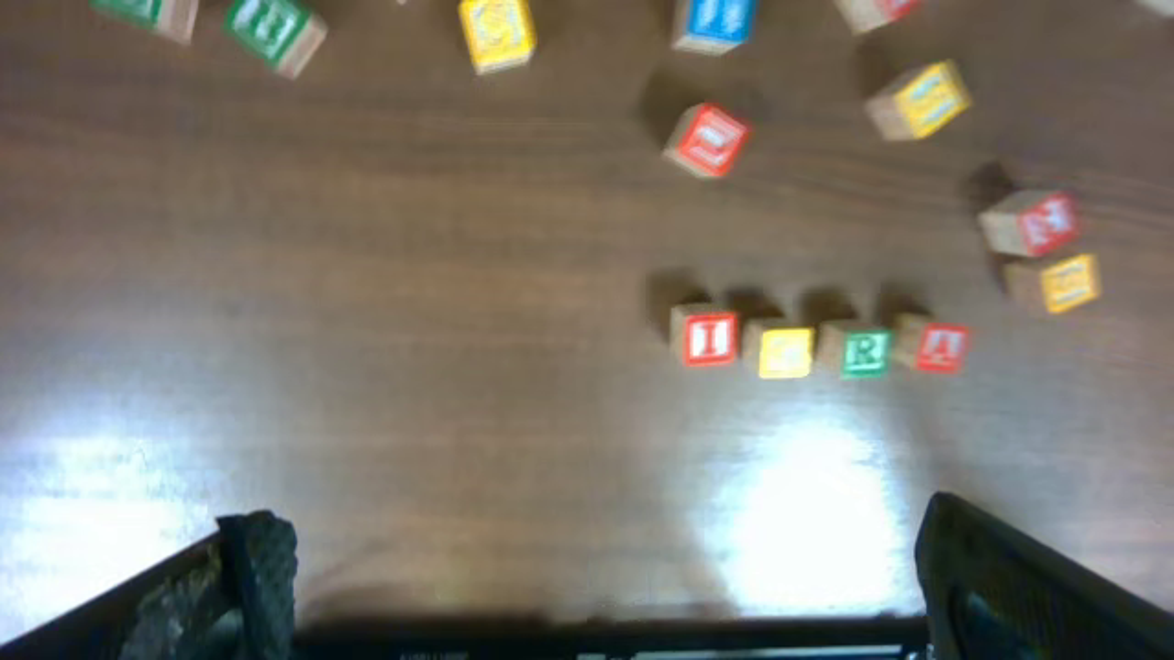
Query: To pick up the cube seen at (707,140), how wide is it across?
Result: 3.5 cm
Query: Please tell me the depth of the cube seen at (707,140) as seen from the camera.
Result: 32.4 cm
Query: Distance of the block seen at (923,99) relative to the cube seen at (707,140)?
Result: 12.6 cm
Query: Can you tell how far the block seen at (923,99) is from the camera?
Result: 33.2 cm
